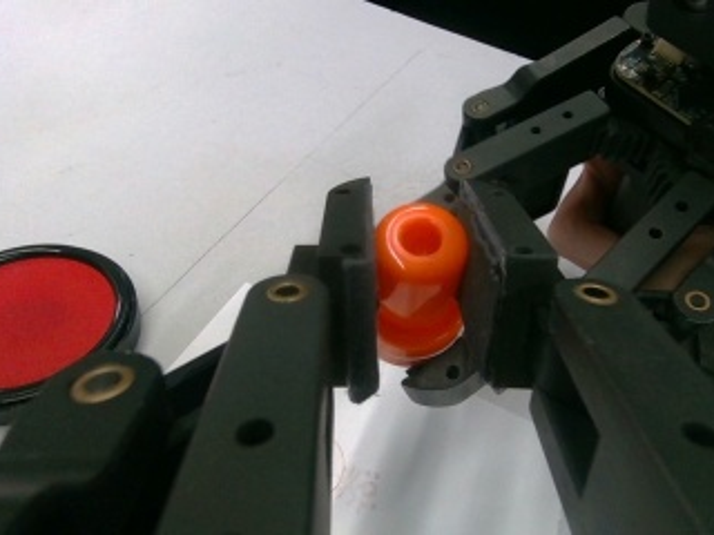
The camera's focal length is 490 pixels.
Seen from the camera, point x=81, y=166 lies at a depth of 24.4 cm.
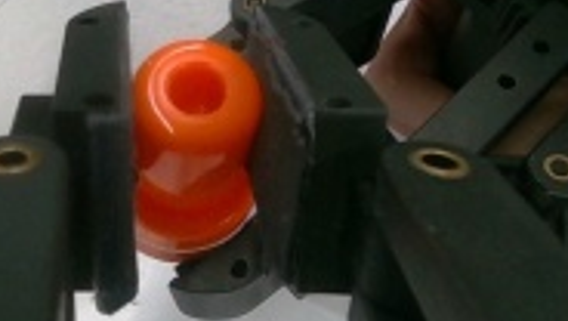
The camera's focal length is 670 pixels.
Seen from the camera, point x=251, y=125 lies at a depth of 9.6 cm.
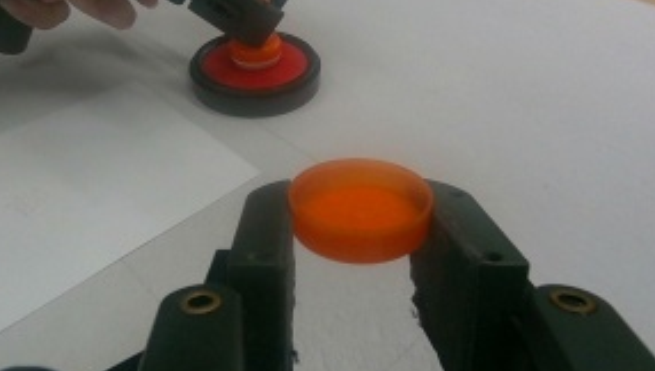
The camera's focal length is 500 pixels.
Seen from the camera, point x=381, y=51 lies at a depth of 29.8 cm.
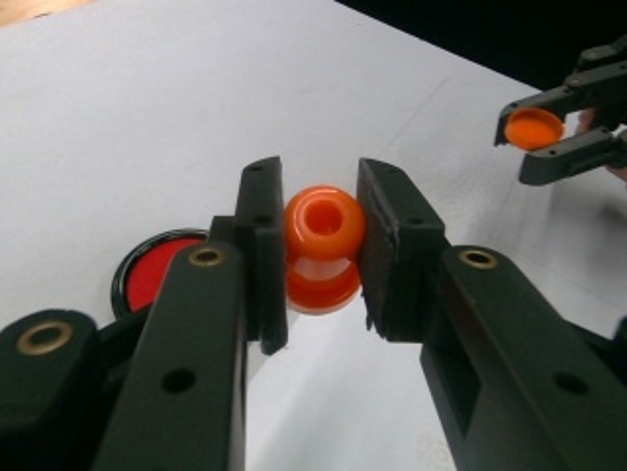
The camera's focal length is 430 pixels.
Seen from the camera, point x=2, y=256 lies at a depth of 19.4 cm.
